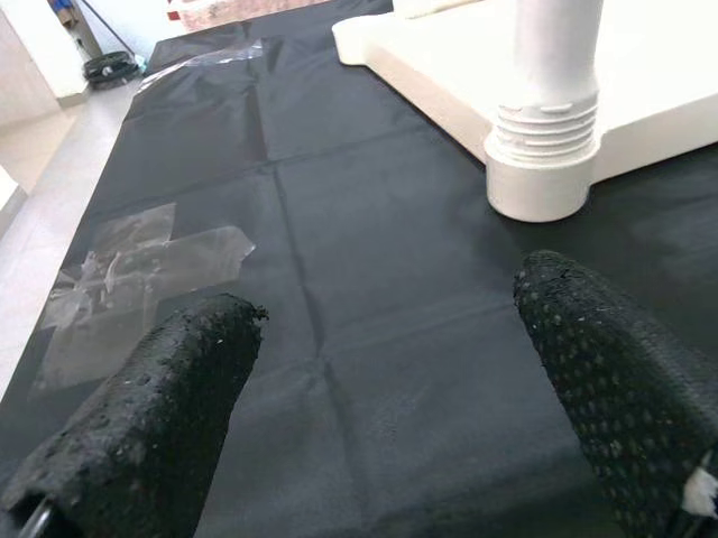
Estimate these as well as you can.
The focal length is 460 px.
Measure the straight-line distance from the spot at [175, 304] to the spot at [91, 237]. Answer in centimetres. 11.7 centimetres
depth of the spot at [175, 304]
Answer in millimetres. Roughly 250 millimetres from the viewpoint.
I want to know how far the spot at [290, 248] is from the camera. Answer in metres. About 0.267 metres.
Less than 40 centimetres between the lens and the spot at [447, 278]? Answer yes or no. yes
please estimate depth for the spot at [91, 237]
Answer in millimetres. 318 millimetres or so.
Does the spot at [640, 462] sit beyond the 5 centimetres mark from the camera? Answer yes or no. yes
